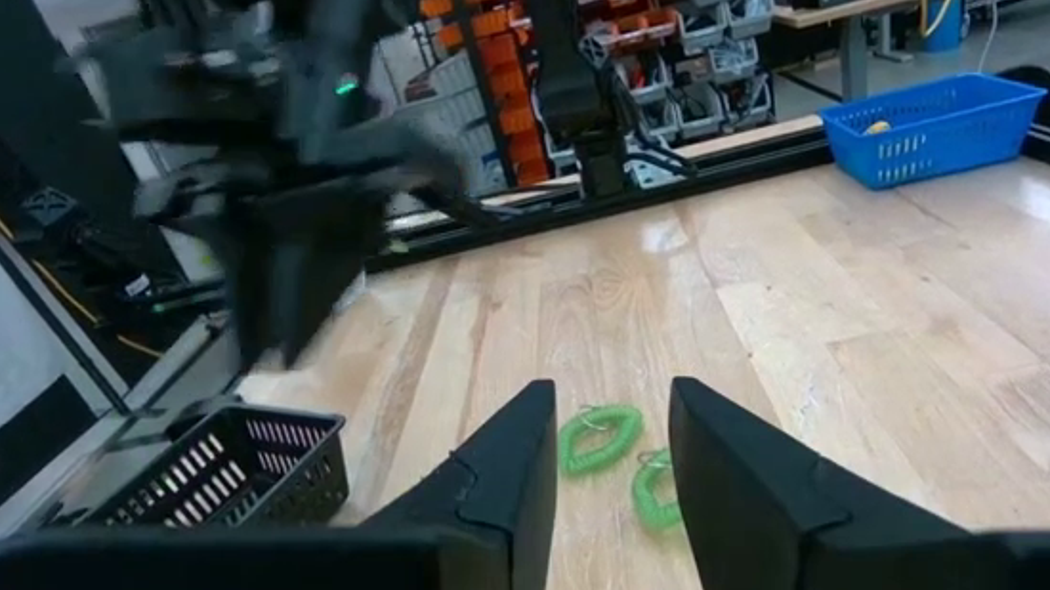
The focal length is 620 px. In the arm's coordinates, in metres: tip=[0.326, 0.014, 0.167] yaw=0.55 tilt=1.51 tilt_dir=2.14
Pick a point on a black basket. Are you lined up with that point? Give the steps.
Black basket: pixel (251, 468)
Going straight down, the gripper lands: below the image
Error right in the image: about -0.255 m
Error up in the image: about 0.231 m
Image right, in the arm's axes = (cos(yaw), sin(yaw)) = (cos(0.55), sin(0.55)) = (0.853, 0.523)
Image up, in the arm's axes = (-sin(yaw), cos(yaw)) = (-0.523, 0.853)
Move = error right * image right + error up * image up = -0.255 * (0.853, 0.523) + 0.231 * (-0.523, 0.853) = (-0.338, 0.064) m
New position = tip + move = (0.326, 0.014) + (-0.338, 0.064) = (-0.012, 0.078) m
Distance to move = sqrt((-0.338)^2 + 0.064^2) = 0.344 m
Lined up (within 0.02 m)? 0.344 >= 0.02, so no
